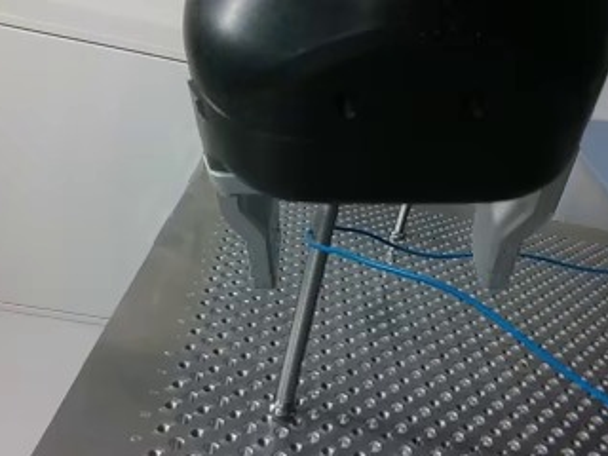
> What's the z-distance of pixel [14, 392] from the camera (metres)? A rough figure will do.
About 1.24 m.
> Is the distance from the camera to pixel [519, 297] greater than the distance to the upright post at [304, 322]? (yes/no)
Yes
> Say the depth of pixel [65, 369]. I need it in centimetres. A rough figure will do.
That's 133 cm.
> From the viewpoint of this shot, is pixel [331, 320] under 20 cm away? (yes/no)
No
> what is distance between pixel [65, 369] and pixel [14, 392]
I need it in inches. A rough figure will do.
~5 in
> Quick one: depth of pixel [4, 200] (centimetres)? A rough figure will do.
Around 134 cm.
